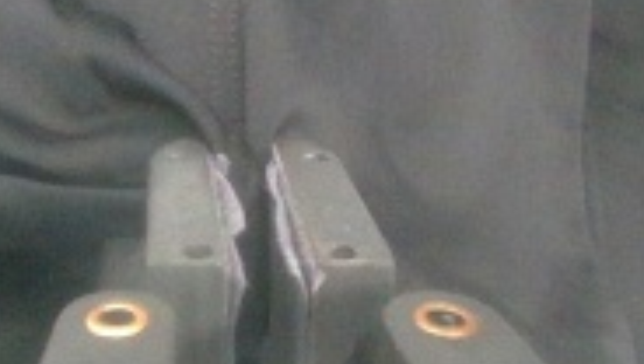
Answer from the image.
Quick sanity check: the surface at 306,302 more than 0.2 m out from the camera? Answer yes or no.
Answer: No.
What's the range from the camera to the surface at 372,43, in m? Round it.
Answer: Its depth is about 0.18 m.
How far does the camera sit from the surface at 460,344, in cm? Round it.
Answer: Depth: 7 cm.
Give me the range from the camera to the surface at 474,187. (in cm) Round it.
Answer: It's about 18 cm away.
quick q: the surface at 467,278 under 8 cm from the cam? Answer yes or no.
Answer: No.
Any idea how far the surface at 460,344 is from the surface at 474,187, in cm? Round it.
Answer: My estimate is 11 cm.
